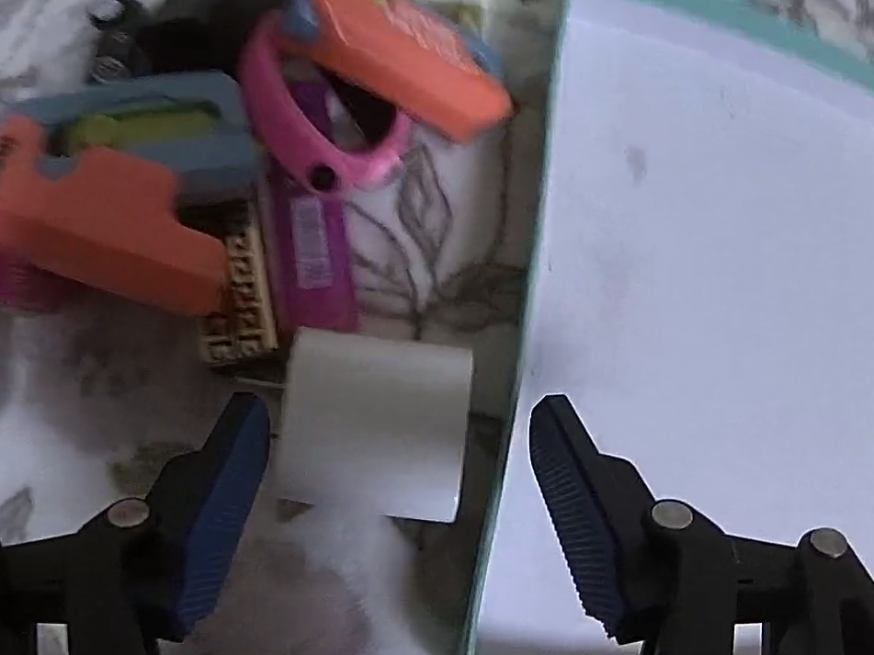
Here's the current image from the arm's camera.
What's the grasp width for the white charger block at (371, 434)?
=> Roughly 4.0 cm.
which one is more distant the pink watch at (325, 169) or the white charger block at (371, 434)
=> The pink watch.
Compute the norm of the vector from the pink watch at (325, 169) to the white charger block at (371, 434).
=> Roughly 6.9 cm.
